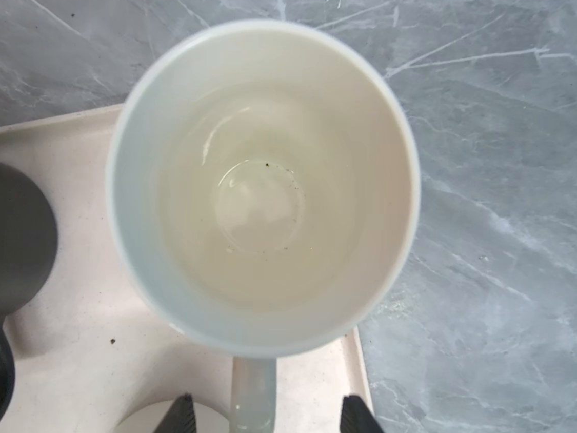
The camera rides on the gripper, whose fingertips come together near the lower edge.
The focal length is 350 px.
Is my end effector aligned on the mug near (263, 173) inside 11 millimetres? (Y/N)

N

If the hand keeps moving straight where it points, how far until the fingertips are level with the mug near (263, 173) (mm)? Reply in plain English.

Approximately 119 millimetres.

